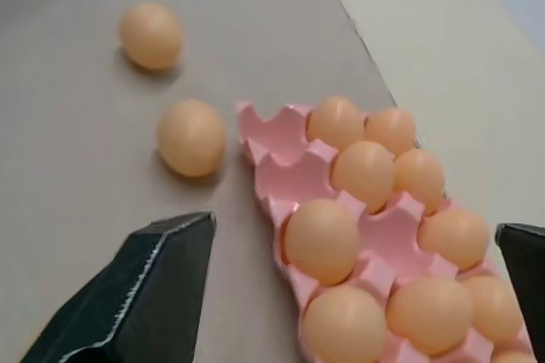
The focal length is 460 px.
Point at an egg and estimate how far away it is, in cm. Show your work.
Location: (191, 132)
Opposite edges: (191, 99), (191, 177)
Span in pixels = 177 - 99 = 78 px
True span ≈ 4.5 cm
Depth = focal length * true span / span in pixels = 460 * 4.5 / 78 = 26.5 cm
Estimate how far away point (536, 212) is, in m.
0.411
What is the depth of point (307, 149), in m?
0.281
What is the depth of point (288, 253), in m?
0.228
